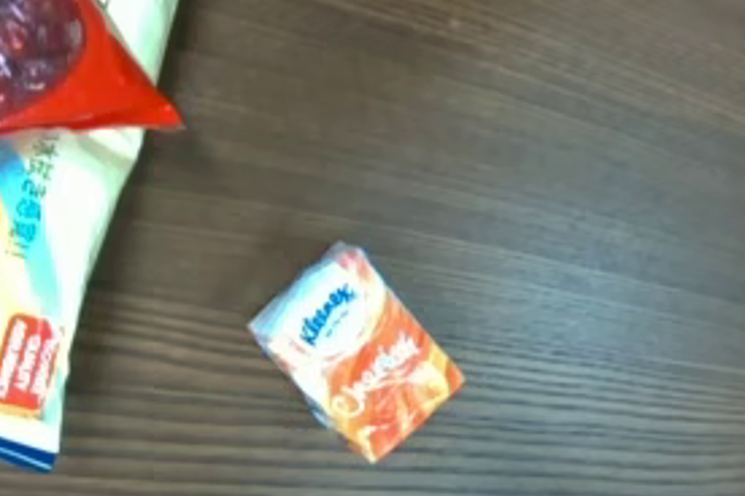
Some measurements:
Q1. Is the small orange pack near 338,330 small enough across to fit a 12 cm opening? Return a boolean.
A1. true

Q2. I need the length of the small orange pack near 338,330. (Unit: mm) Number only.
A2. 73

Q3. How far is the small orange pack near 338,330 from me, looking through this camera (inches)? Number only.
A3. 13

